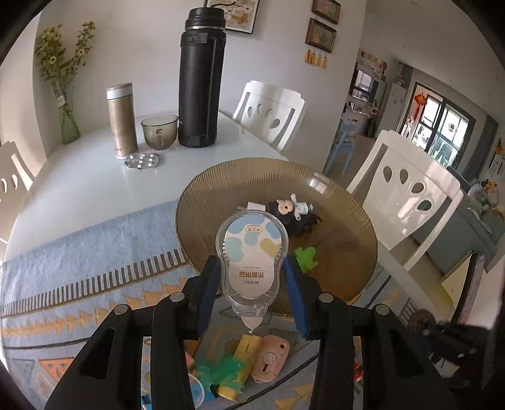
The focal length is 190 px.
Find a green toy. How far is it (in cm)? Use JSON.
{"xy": [305, 257], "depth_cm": 22.9}
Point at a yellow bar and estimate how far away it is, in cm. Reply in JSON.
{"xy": [240, 353], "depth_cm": 15.7}
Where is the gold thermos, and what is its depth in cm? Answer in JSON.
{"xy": [121, 121], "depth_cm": 36.0}
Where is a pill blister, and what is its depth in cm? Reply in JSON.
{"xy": [145, 160], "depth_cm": 41.3}
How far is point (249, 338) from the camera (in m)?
0.17
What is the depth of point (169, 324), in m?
0.06
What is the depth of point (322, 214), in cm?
30.6
